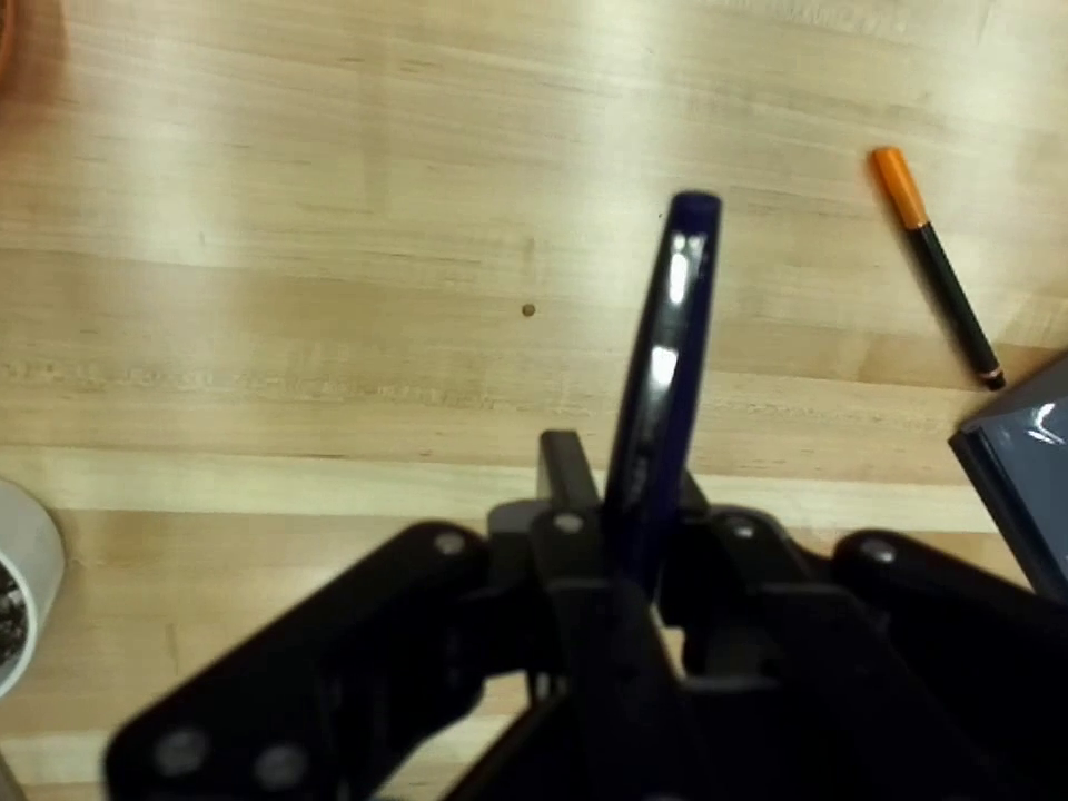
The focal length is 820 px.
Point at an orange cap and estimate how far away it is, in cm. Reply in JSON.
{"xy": [890, 162], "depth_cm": 37.1}
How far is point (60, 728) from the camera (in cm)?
36.1
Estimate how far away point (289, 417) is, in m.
0.35
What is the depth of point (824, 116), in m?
0.36
